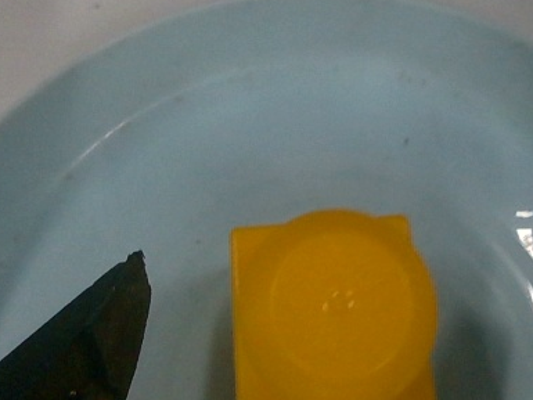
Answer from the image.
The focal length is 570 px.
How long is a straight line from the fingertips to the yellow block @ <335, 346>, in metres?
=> Approximately 0.027 metres.
